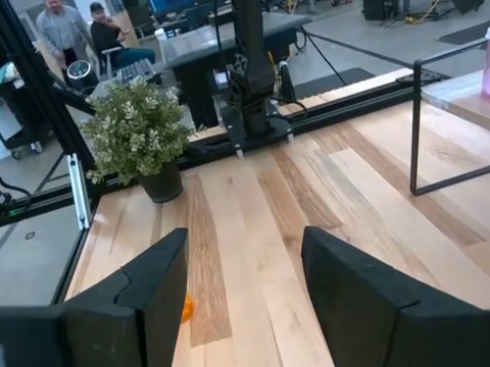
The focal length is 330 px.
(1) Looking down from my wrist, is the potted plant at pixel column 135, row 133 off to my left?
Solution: Yes
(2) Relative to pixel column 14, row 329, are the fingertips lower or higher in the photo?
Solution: Higher
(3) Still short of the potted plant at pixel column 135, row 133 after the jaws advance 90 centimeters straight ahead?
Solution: No
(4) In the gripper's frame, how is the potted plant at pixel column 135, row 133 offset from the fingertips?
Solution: 13.1 centimeters left, 4.6 centimeters down, 39.8 centimeters forward
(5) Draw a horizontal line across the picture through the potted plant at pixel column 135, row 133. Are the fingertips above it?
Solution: No
